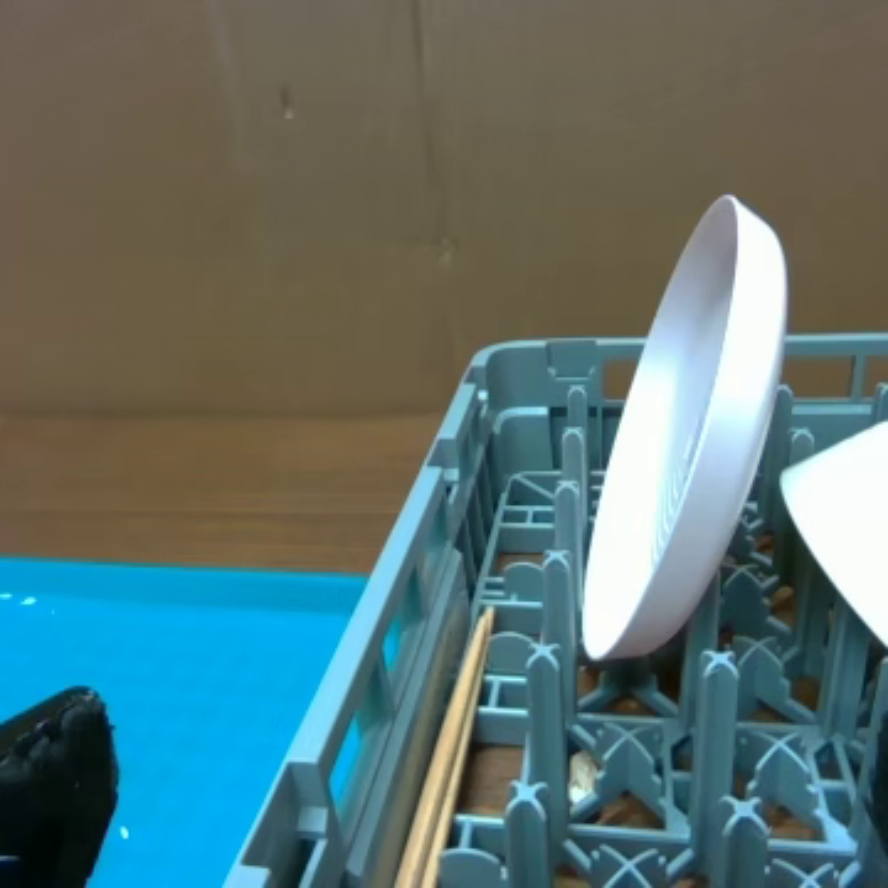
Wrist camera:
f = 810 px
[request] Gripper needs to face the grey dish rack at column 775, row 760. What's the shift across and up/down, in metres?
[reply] 0.098 m right, 0.144 m down
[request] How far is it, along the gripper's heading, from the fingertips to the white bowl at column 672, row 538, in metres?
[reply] 0.135 m
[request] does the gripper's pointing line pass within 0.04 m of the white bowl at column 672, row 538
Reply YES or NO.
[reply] NO
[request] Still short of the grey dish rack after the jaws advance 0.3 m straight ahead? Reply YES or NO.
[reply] NO
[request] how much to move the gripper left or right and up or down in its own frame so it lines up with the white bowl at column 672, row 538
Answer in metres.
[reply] 0.053 m right, 0.055 m down
